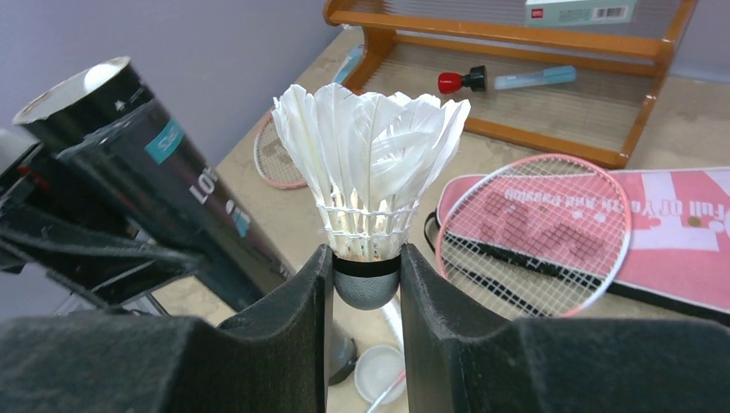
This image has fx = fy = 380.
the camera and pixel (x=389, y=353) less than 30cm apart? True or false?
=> False.
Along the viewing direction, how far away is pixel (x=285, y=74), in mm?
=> 864mm.
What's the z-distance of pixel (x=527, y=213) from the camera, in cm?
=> 46.9cm.
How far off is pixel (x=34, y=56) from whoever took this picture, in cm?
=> 54.0cm.
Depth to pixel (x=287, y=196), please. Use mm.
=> 658mm.
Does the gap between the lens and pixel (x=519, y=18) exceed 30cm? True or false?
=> True.
